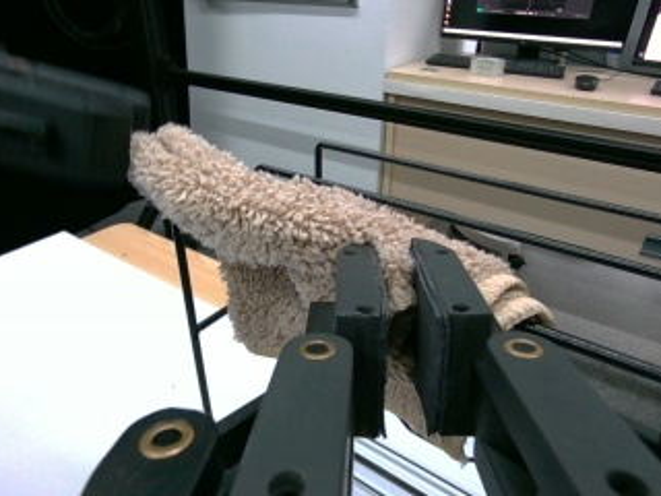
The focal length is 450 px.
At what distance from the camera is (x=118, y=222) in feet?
6.522

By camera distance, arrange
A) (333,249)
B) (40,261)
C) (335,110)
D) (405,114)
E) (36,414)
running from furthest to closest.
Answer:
1. (335,110)
2. (405,114)
3. (40,261)
4. (36,414)
5. (333,249)

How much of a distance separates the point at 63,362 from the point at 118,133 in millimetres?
422

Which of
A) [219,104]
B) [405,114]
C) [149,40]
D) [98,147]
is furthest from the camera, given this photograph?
[219,104]

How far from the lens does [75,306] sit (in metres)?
0.552

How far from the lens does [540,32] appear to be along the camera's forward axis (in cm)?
144.5

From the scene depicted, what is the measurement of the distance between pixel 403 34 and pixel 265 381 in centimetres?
127.1

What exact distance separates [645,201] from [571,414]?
1354mm

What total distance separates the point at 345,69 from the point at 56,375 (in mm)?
1230

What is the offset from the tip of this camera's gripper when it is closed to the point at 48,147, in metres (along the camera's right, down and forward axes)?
(-0.097, -0.038, 0.024)

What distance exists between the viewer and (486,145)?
4.334ft

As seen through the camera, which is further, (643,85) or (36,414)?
(643,85)

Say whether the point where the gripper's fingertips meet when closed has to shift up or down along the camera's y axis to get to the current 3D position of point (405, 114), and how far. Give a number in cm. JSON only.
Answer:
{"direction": "up", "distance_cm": 32.9}

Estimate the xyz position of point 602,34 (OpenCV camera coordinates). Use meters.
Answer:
(0.847, -0.667, 1.347)

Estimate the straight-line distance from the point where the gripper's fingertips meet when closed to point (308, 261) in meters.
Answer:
0.022

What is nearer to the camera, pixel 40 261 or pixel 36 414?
pixel 36 414

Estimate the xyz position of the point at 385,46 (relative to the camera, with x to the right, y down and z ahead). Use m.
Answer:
(0.164, -0.598, 1.320)

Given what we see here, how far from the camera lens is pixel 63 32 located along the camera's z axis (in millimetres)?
1368

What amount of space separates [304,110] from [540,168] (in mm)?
808

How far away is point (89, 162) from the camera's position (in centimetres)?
13.9

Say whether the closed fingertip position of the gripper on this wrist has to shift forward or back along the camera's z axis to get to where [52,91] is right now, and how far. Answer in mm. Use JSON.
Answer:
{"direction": "forward", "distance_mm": 19}

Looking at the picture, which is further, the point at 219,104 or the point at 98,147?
the point at 219,104

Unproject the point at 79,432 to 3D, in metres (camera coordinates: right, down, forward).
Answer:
(-0.218, 0.161, 0.399)

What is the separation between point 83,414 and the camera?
0.416 m

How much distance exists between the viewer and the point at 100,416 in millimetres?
414

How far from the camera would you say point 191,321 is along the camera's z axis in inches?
8.84

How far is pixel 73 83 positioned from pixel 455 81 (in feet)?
4.248
